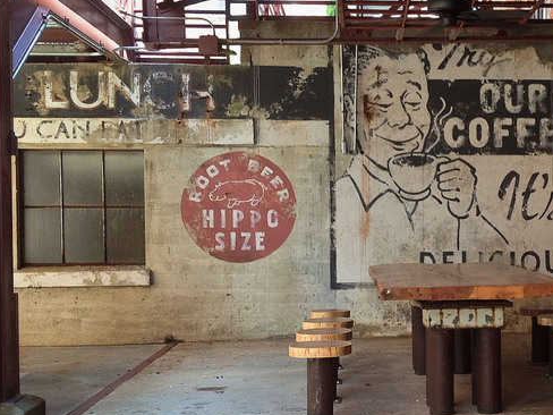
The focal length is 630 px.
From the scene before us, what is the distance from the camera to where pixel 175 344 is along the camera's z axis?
7637mm

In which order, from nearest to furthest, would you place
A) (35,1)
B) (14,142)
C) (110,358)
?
(14,142), (35,1), (110,358)

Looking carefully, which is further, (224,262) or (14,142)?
(224,262)

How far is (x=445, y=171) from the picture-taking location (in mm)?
7647

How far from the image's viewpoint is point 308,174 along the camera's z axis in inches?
304

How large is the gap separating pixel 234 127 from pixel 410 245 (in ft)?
8.55

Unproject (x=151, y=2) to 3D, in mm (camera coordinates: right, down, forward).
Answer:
(-1491, -2445, 7598)

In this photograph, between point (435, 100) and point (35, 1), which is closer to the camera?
point (35, 1)

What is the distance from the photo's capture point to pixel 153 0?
762cm

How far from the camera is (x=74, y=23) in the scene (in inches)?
255

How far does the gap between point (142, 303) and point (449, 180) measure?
4.05 metres

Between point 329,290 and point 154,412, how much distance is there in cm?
317

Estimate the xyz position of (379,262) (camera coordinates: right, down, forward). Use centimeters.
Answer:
(126, 67, 763)

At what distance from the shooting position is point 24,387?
233 inches

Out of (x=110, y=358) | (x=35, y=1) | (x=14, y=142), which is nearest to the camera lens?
(x=14, y=142)

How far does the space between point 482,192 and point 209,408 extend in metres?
4.40

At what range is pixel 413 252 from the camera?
301 inches

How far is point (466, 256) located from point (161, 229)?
3756 millimetres

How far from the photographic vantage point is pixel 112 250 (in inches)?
313

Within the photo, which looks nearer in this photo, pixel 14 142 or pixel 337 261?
pixel 14 142

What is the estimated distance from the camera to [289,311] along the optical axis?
768cm

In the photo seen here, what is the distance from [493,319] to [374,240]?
312cm

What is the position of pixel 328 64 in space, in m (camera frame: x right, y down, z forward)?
(0.64, -1.77, 7.72)
